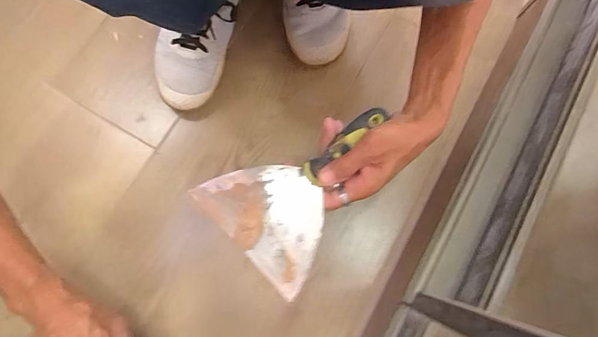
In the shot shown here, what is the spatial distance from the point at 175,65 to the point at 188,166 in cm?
14.7

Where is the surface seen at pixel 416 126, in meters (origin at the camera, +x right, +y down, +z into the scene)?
(0.117, -0.041, 0.342)

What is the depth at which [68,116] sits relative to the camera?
53.3cm

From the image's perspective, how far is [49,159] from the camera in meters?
0.516

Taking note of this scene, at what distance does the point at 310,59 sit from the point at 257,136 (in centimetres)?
14.1

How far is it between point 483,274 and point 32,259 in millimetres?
438

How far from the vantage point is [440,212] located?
19.48 inches

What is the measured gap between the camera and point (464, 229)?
0.394 m

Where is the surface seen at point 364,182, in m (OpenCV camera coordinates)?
(0.066, 0.014, 0.348)

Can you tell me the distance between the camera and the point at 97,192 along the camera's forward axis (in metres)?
0.502

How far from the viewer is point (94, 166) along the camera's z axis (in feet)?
1.679

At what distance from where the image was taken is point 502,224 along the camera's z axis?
362 mm

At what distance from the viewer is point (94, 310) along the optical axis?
0.367 m

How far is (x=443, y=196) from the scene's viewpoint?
19.80 inches

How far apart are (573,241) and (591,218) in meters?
0.040

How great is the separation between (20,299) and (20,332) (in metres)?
0.200

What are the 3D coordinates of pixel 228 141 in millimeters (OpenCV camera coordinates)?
(-106, -41, 519)

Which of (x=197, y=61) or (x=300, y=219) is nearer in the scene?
(x=300, y=219)

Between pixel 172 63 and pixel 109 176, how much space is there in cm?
19.0

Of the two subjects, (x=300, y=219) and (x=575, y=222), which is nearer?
(x=300, y=219)

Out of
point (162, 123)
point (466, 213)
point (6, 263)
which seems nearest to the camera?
point (6, 263)

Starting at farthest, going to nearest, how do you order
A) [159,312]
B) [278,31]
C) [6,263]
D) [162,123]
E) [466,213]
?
[278,31], [162,123], [159,312], [466,213], [6,263]

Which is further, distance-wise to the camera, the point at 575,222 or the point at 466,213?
the point at 575,222
